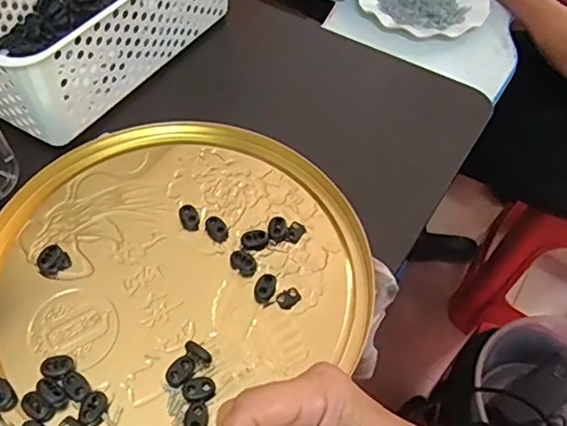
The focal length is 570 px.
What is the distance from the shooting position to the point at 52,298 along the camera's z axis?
0.42 metres

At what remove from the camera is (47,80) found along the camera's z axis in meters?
0.45

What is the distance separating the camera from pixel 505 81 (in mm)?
762

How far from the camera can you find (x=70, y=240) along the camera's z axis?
17.59 inches

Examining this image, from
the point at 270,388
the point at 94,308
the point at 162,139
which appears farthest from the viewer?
the point at 162,139

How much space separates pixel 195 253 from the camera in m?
0.45

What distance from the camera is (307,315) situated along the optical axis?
1.390ft

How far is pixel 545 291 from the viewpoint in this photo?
1.35m

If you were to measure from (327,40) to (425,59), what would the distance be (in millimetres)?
230

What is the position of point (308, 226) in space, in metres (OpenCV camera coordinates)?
(0.020, 0.011, 0.468)

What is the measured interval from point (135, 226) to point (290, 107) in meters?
0.28

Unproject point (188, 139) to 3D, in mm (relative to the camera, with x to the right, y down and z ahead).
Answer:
(-87, -67, 515)

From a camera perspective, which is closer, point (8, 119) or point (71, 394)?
point (71, 394)

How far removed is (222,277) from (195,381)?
8.3cm

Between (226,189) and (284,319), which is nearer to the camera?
(284,319)

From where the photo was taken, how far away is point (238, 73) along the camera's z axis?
0.67 metres

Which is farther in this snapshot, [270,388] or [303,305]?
[303,305]

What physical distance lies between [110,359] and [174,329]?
4.8 centimetres

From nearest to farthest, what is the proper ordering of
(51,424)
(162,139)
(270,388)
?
(270,388) < (51,424) < (162,139)

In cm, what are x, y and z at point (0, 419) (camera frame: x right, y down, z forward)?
(-18.5, 13.4, 36.5)

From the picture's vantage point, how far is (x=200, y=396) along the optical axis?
1.248ft

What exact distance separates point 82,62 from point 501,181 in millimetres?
741

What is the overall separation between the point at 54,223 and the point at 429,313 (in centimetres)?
119.8
